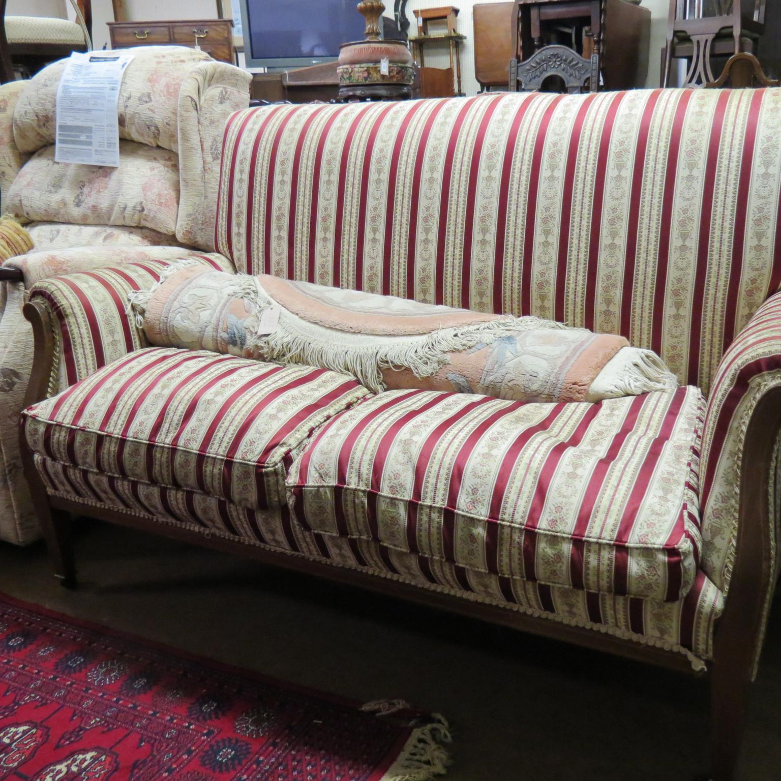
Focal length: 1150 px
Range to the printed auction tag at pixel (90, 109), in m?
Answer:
The printed auction tag at pixel (90, 109) has a depth from the camera of 2.848 meters.
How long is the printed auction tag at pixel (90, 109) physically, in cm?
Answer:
Physically, the printed auction tag at pixel (90, 109) is about 27.8 centimeters in length.
